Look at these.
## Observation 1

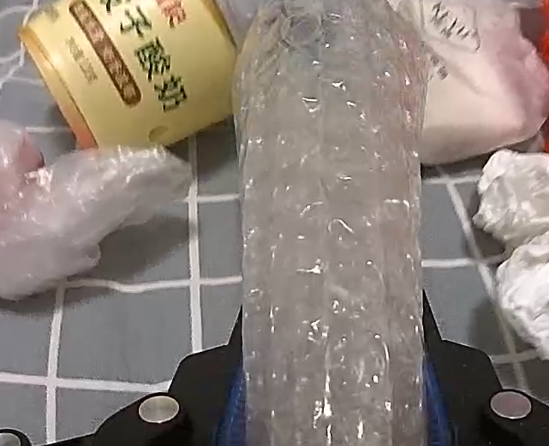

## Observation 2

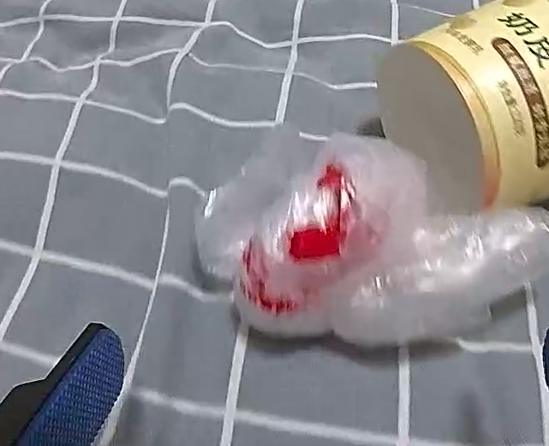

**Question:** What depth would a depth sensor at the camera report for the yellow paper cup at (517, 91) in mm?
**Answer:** approximately 137 millimetres

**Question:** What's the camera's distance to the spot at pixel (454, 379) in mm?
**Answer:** approximately 150 millimetres

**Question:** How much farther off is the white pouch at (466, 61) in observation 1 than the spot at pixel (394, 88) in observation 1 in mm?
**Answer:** approximately 73 millimetres

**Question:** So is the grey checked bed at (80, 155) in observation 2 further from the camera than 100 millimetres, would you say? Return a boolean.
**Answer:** true

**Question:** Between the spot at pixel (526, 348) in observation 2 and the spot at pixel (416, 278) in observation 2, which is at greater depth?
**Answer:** the spot at pixel (526, 348) in observation 2

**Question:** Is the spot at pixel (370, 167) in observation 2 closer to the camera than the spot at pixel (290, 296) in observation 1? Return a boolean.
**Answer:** false

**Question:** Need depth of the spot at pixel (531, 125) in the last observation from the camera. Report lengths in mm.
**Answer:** approximately 138 millimetres

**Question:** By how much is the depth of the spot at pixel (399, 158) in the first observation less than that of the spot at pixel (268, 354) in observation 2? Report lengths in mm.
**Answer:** 53 millimetres

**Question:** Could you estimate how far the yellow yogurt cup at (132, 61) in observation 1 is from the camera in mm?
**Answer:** approximately 155 millimetres

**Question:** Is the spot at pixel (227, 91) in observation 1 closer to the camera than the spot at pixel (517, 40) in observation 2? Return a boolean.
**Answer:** false

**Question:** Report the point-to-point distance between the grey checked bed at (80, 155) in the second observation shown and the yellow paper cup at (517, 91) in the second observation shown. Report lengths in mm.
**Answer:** approximately 158 millimetres

